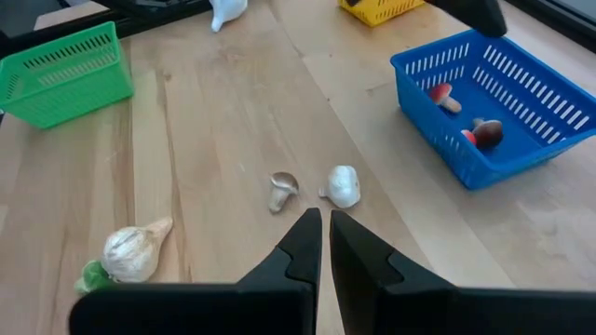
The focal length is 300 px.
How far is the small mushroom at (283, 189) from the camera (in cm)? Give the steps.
True size ≈ 3.2 cm
Edges: (282, 206), (285, 172)
Size in the image = √((285 - 282)² + (206 - 172)²) = 34 px
Depth = focal length × true size / size in the image = 300 × 3.2 / 34 = 28.2 cm
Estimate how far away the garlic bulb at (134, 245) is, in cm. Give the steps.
True size ≈ 4.1 cm
Edges: (109, 236), (159, 255)
Size in the image = √((159 - 109)² + (255 - 236)²) = 53 px
Depth = focal length × true size / size in the image = 300 × 4.1 / 53 = 23.2 cm
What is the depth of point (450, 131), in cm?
24.7
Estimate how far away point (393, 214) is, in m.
0.27
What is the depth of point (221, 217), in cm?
28.7
